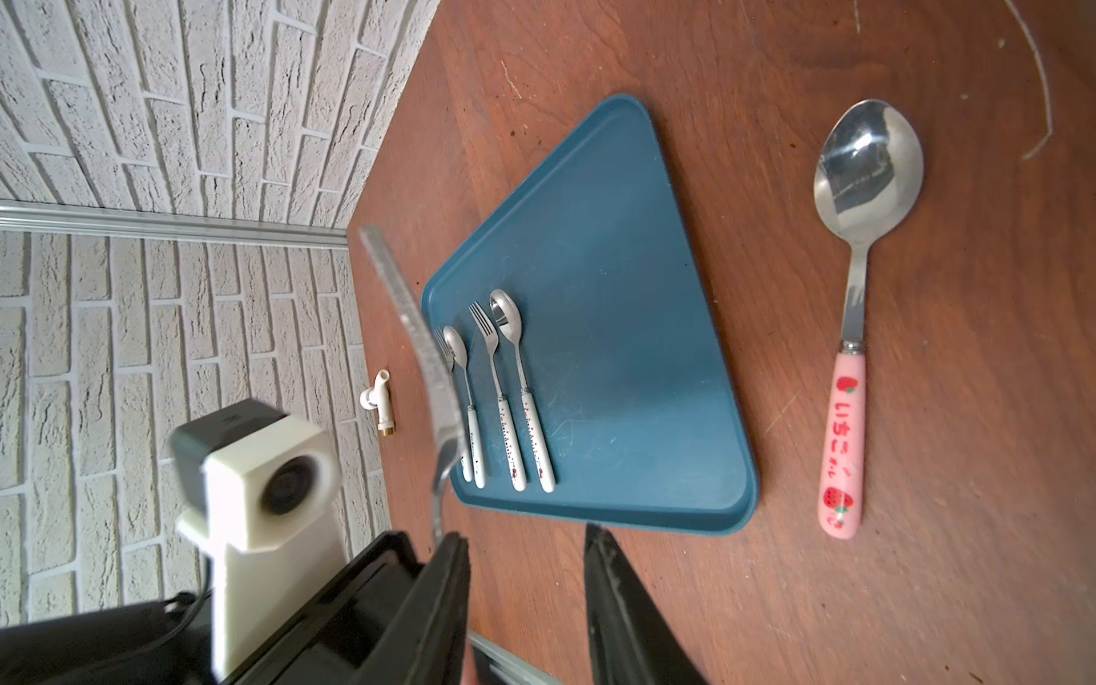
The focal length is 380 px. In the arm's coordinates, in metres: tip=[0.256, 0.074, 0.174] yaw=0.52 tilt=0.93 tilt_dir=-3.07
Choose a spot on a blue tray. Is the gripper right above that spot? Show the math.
Blue tray: at (580, 246)
Spot straight below the gripper: (780, 419)
Gap right in the image: about -0.141 m
Gap up in the image: about 0.094 m
Image right, in the arm's axes = (cos(yaw), sin(yaw)) = (cos(0.52), sin(0.52)) = (0.868, 0.497)
Image up, in the arm's axes = (-sin(yaw), cos(yaw)) = (-0.497, 0.868)
Move = gap right * image right + gap up * image up = -0.141 * (0.868, 0.497) + 0.094 * (-0.497, 0.868) = (-0.169, 0.012) m
Target = tip + move = (0.256, 0.074) + (-0.169, 0.012) = (0.087, 0.086) m
Length of the move = sqrt((-0.169)^2 + 0.012^2) = 0.169 m
Lined up (within 0.02 m)? 0.169 >= 0.02, so no
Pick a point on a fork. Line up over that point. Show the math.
Fork: at (511, 452)
Spot straight below the gripper: (780, 419)
Gap right in the image: about -0.222 m
Gap up in the image: about -0.085 m
Image right, in the arm's axes = (cos(yaw), sin(yaw)) = (cos(0.52), sin(0.52)) = (0.868, 0.497)
Image up, in the arm's axes = (-sin(yaw), cos(yaw)) = (-0.497, 0.868)
Move = gap right * image right + gap up * image up = -0.222 * (0.868, 0.497) + (-0.085) * (-0.497, 0.868) = (-0.150, -0.184) m
Target = tip + move = (0.256, 0.074) + (-0.150, -0.184) = (0.106, -0.110) m
Length of the move = sqrt((-0.150)^2 + (-0.184)^2) = 0.237 m
Already lined up (within 0.02 m)? 0.237 >= 0.02, so no
